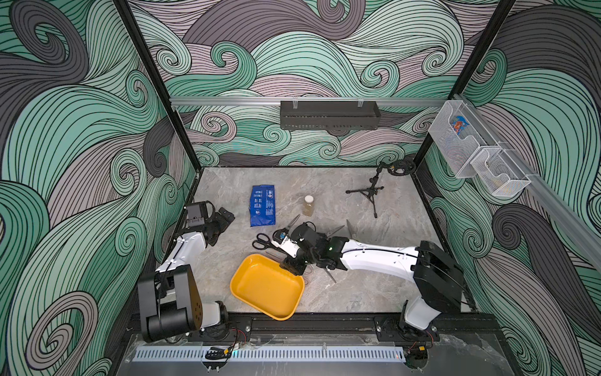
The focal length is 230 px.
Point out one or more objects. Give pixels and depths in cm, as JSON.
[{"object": "black mini tripod stand", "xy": [403, 168], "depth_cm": 84.3}]
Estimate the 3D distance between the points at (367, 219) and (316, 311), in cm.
44.7
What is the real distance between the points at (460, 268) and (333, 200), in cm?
65.0
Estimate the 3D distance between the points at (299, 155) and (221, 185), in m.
0.433
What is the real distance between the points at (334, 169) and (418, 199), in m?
0.433
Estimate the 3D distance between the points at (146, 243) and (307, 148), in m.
0.821
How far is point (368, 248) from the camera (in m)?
0.547
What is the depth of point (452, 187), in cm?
98.3
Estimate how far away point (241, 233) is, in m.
0.982
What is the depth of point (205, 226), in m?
0.673
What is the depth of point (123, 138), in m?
0.743
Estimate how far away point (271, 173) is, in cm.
121.4
